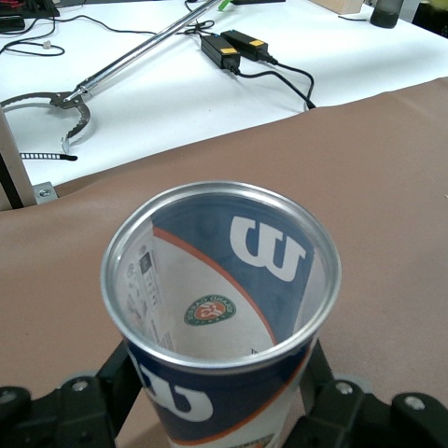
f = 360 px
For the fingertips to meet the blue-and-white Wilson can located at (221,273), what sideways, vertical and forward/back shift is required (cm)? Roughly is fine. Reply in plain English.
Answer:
Go 0 centimetres left, 4 centimetres up and 0 centimetres forward.
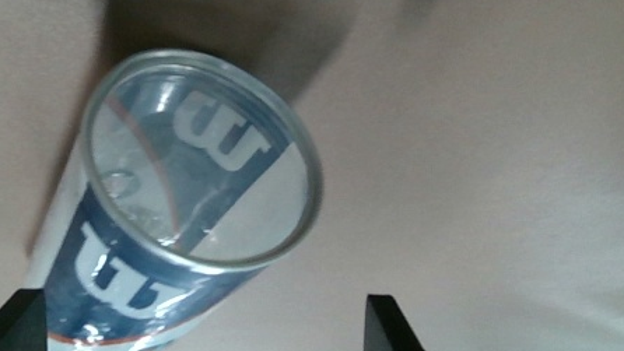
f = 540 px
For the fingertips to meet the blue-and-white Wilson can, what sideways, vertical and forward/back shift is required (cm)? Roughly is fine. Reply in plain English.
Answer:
Go 1 centimetre left, 4 centimetres up and 3 centimetres forward.
